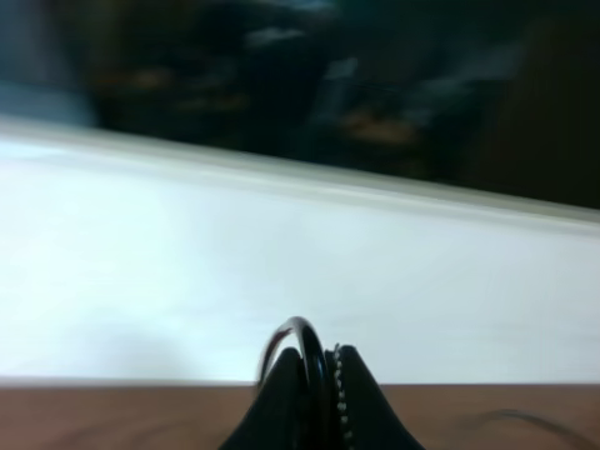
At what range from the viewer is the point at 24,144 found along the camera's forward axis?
18.56 inches

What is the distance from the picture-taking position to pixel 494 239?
25.40 inches

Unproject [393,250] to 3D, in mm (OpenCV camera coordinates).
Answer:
(145, 40, 624)

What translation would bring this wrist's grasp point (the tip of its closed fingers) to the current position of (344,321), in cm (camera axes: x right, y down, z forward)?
(7.0, 12.7, 57.5)

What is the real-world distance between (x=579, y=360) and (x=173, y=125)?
0.971 m

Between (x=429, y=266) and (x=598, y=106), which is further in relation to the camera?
(x=598, y=106)

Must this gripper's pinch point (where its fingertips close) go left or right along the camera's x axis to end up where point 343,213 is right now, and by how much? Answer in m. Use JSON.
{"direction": "right", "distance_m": 0.059}

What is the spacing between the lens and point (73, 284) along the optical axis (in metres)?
0.560

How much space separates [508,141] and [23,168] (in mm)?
889

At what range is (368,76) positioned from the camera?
0.839m

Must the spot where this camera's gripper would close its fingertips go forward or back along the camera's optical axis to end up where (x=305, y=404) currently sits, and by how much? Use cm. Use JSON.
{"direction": "back", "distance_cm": 2.2}

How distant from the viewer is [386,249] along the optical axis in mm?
621

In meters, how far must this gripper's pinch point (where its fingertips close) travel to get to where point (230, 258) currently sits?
0.499

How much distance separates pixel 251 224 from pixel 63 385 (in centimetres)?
37.5

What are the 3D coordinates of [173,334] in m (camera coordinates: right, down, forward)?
(-0.191, 0.165, 0.622)

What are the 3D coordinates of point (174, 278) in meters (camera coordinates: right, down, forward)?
(-0.176, 0.075, 0.582)

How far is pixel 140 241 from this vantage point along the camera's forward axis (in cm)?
54.9

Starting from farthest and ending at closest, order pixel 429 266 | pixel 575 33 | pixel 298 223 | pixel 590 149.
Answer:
pixel 590 149
pixel 575 33
pixel 429 266
pixel 298 223

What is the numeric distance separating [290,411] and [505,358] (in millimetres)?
851

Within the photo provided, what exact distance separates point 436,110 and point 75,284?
2.466 ft

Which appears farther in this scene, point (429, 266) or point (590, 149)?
point (590, 149)

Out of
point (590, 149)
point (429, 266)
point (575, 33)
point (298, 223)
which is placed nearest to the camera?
point (298, 223)

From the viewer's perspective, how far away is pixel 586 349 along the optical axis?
80.3 cm

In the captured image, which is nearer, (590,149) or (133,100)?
(133,100)

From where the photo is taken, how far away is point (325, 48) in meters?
0.811

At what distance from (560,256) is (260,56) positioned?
670 millimetres

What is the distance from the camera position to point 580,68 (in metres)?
0.827
